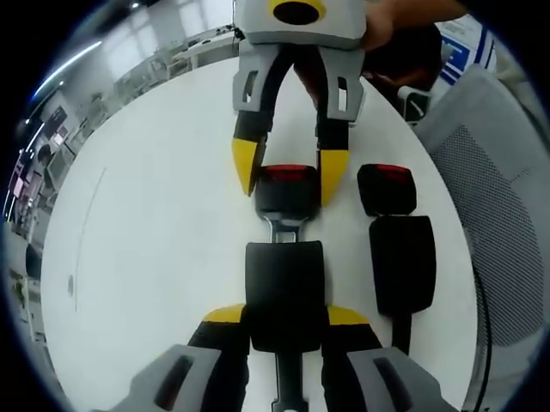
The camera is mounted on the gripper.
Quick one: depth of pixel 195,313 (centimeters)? Close to 12.1 cm.
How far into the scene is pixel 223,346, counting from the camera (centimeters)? Its depth is about 6.1 cm.
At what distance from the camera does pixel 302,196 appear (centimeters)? That's 13.7 cm.
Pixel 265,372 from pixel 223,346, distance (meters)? It's about 0.077 m.
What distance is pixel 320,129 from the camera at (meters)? Roughly 0.118 m from the viewpoint.
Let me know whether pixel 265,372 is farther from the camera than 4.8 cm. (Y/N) Y
